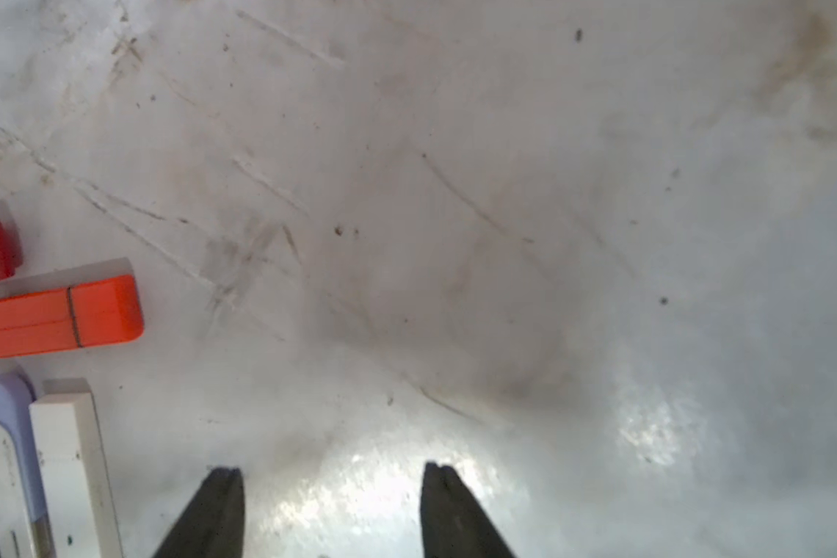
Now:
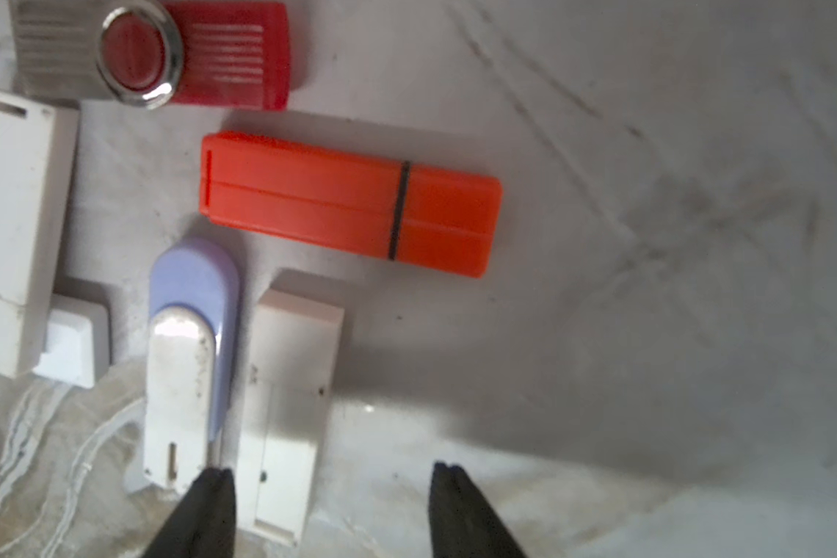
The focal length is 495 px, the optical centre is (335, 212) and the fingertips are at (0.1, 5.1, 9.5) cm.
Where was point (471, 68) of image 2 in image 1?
[98, 217]
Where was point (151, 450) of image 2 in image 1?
[2, 542]
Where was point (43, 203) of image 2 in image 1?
out of view
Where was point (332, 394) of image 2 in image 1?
[90, 456]
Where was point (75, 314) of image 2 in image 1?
out of view
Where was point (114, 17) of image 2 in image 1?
out of view
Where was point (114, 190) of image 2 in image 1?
out of view
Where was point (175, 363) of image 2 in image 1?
out of view
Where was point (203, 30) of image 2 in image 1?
out of view
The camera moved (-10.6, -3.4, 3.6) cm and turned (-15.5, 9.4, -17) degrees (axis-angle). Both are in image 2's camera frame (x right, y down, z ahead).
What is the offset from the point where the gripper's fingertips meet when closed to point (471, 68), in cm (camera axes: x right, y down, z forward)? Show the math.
In image 1: (98, 217)
Lens distortion: small
Without the rotation = (98, 217) rotated by (15.5, -9.4, 17) degrees = (4, -21)
Parallax in x = 4 - 471 = -467 px
Pixels from centre = 4 - 335 = -331 px
Depth = (focal length · move right - pixels from centre · move ahead) / parallax = (495 · (-10.6) - (-331) · 3.6) / (-467) = (-5247 - (-1191.6)) / (-467) = -4055.4 / (-467) = 8.7 cm
Right of the camera = (x - centre x) · depth / focal length = (471 - 335) · 8.7 / 495 = 2.4 cm
Down from the camera = (y - centre y) · depth / focal length = (68 - 212) · 8.7 / 495 = -2.5 cm
Offset = (right, down, depth) - fingertips = (2.4, -2.5, 8.7) - (0.1, 5.1, 9.5) = (2.3, -7.6, -0.8) cm
Between the fingers? no
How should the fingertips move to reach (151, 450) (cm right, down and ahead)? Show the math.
In image 1: (2, 542)
Lens distortion: small
Without the rotation = (2, 542) rotated by (15.5, -9.4, 17) degrees = (-152, 288)
Parallax in x = -152 - 151 = -303 px
Pixels from centre = -152 - 335 = -487 px
Depth = (focal length · move right - pixels from centre · move ahead) / parallax = (495 · (-10.6) - (-487) · 3.6) / (-303) = (-5247 - (-1753.2)) / (-303) = -3493.8 / (-303) = 11.5 cm
Right of the camera ≈ -4.3 cm
Down from the camera ≈ 5.2 cm
Offset = (right, down, depth) - fingertips = (-4.3, 5.2, 11.5) - (0.1, 5.1, 9.5) = (-4.4, 0.1, 2.0) cm
Between the fingers? no
